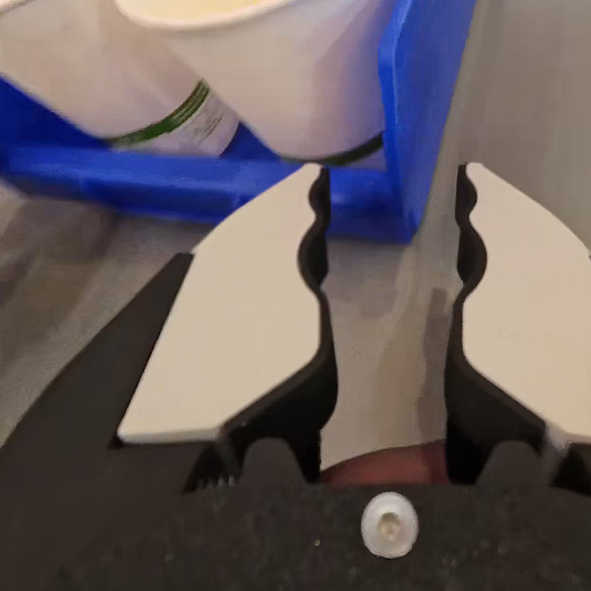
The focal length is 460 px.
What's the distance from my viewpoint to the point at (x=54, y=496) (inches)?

2.7 in.

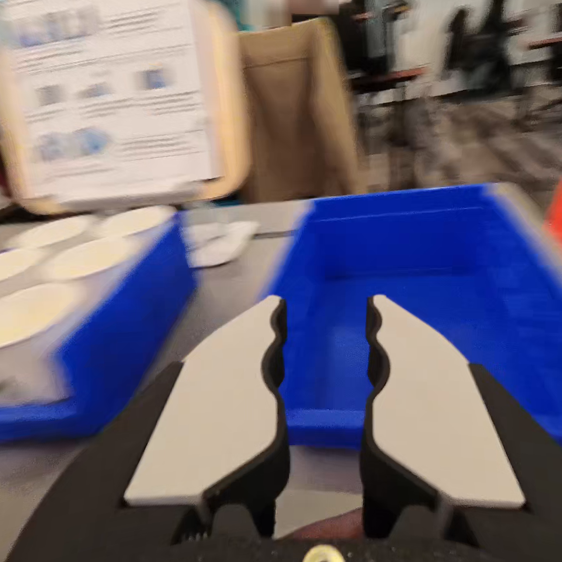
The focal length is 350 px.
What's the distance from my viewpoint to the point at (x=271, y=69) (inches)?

65.0 in.

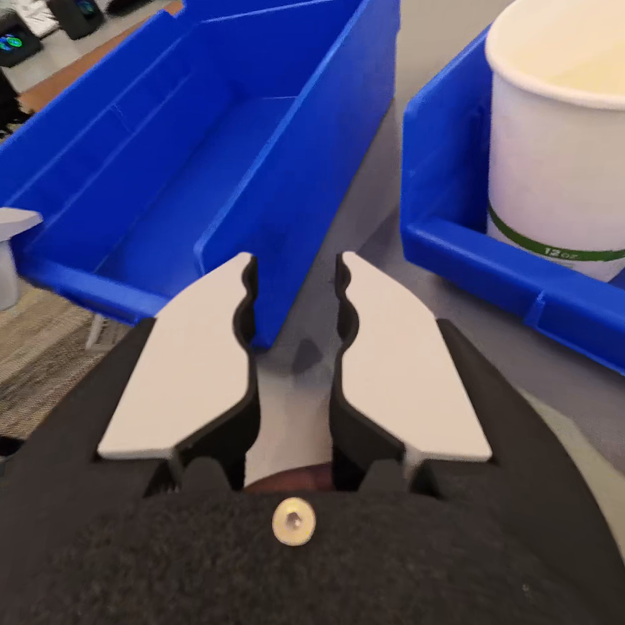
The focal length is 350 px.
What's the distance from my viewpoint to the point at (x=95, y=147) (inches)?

10.2 in.

